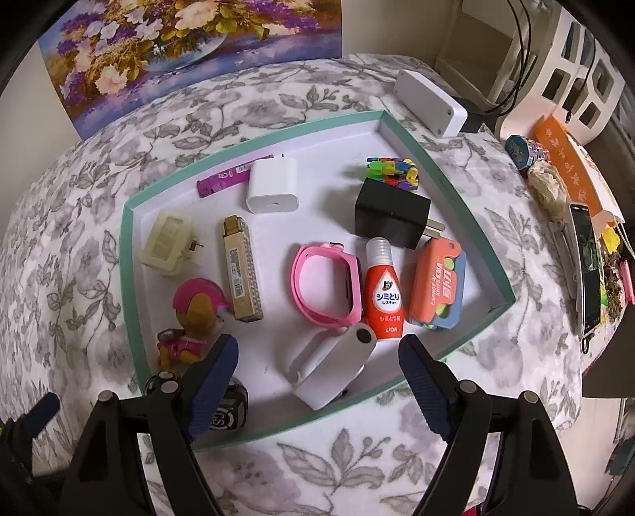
> If objects in the photo were listed from top to bottom, which of the white watch near (337, 369) or the gold lighter would come later?
the white watch
> If the image were flipped only top to bottom, which side of the white charger would the red bottle near (384, 298) be on, right or left?
right
> Were the photo printed and hung upside down on a wall, which of the gold lighter or the white charger would be seen nearer the floor?
the white charger
